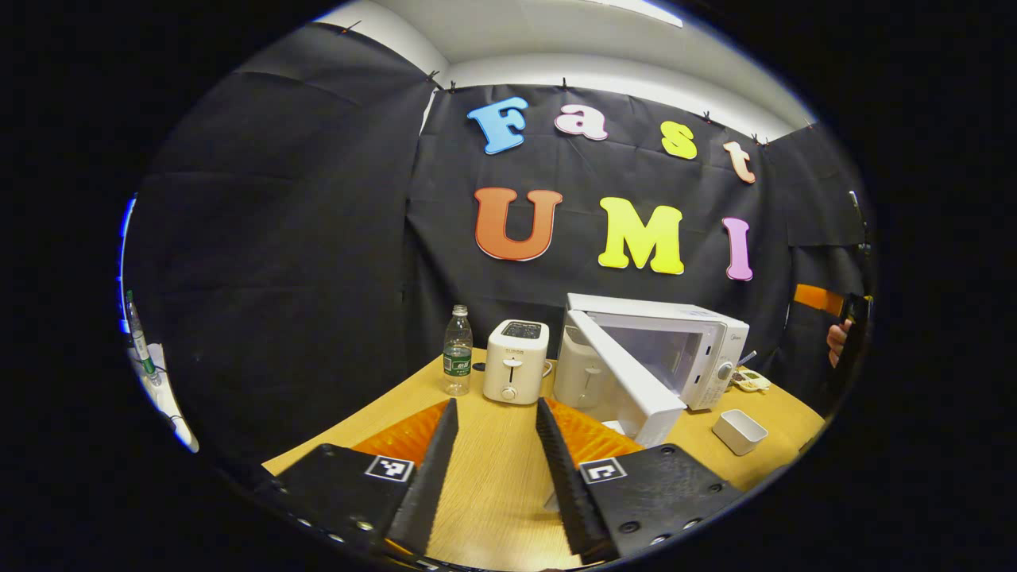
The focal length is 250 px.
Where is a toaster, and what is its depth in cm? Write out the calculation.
Location: (517, 372)
Edge pixels: (488, 357), (546, 366)
Size in the image = √((546 − 488)² + (366 − 357)²) = 59 px
Real size ≈ 11.2 cm
Depth = focal length × real size ÷ size in the image = 250 × 11.2 ÷ 59 = 47.5 cm
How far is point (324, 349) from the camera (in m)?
0.60
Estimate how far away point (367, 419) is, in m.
0.34
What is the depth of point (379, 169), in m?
0.67
